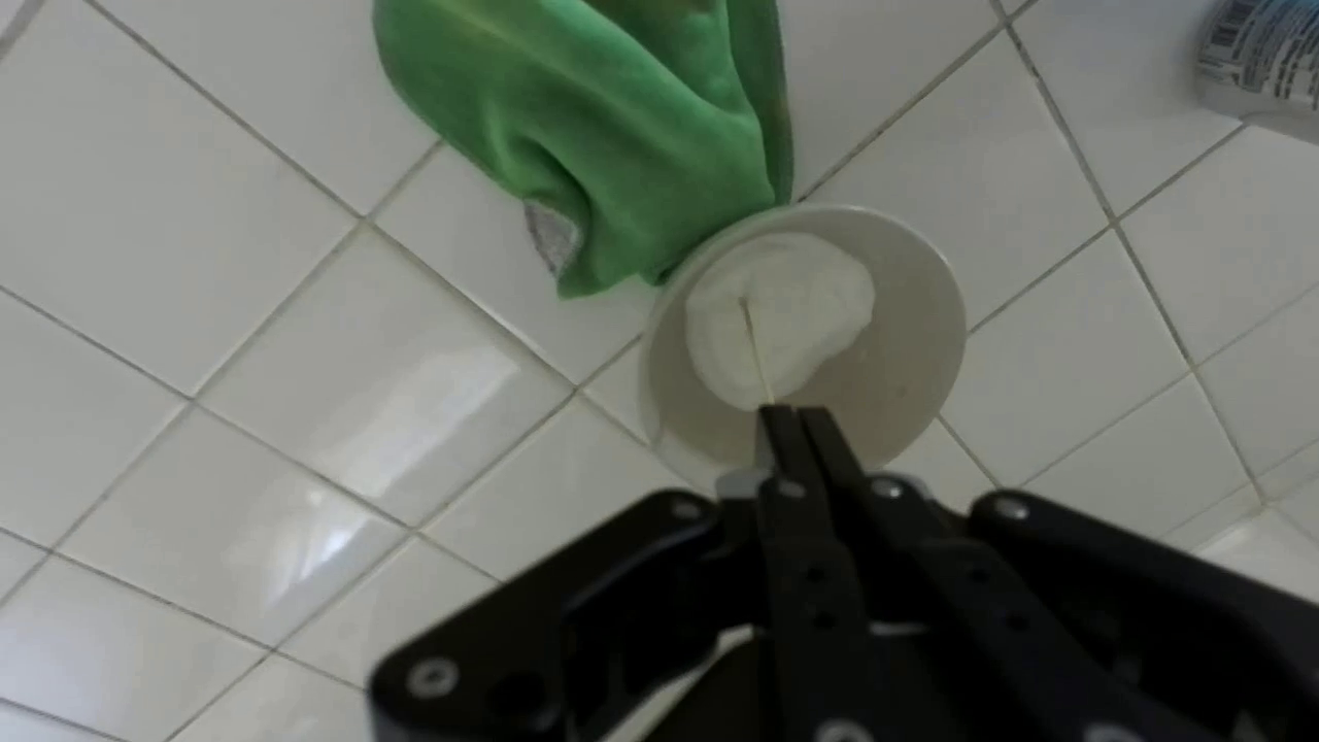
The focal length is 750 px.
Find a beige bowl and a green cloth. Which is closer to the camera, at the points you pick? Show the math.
Beige bowl: pixel (881, 384), depth ≈ 31.5 cm
Green cloth: pixel (606, 99), depth ≈ 24.4 cm
Compare the depths: 24.4 < 31.5
Answer: green cloth
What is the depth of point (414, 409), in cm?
33.3
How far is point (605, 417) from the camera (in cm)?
35.2
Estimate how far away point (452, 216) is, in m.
0.29
